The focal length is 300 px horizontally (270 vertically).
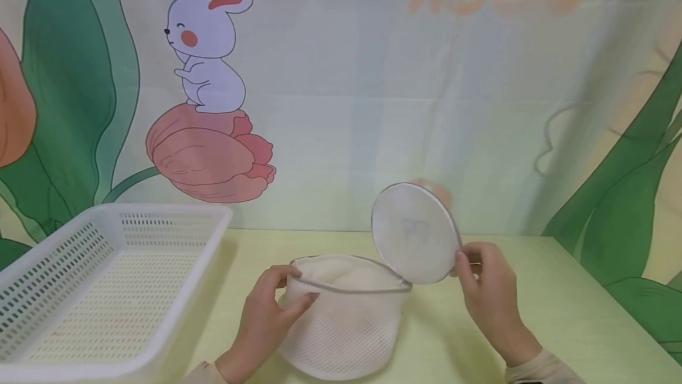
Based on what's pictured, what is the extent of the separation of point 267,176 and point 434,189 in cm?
35.0

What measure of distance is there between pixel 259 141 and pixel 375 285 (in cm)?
35.6

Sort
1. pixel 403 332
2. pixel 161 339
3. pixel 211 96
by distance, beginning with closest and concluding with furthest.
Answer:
1. pixel 161 339
2. pixel 403 332
3. pixel 211 96

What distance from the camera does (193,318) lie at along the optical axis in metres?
0.484

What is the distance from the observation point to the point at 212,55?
1.616 ft

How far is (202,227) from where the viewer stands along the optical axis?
2.055 ft

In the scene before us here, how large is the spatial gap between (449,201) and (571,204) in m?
0.270

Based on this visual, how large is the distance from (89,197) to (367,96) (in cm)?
59.7

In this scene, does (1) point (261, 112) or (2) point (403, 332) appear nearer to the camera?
(2) point (403, 332)

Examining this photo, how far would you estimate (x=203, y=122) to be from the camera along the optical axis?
559 mm

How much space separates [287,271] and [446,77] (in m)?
0.441

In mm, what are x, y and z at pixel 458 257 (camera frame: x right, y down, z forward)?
(150, 93, 381)

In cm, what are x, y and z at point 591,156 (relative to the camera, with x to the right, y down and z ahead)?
(49.4, -7.8, 58.3)

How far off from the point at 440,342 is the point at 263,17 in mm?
601

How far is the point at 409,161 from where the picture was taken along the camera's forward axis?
61.5 cm

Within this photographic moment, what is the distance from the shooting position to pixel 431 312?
0.504m

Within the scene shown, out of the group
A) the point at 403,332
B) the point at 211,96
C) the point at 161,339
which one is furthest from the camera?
the point at 211,96

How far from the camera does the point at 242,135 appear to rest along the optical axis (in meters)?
0.574

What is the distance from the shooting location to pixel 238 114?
1.807 ft

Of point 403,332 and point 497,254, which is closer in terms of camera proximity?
point 497,254

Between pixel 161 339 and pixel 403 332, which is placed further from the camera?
pixel 403 332

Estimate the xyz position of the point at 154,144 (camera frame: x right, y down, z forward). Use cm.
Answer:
(-34.8, -9.7, 58.0)

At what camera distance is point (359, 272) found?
0.489 meters
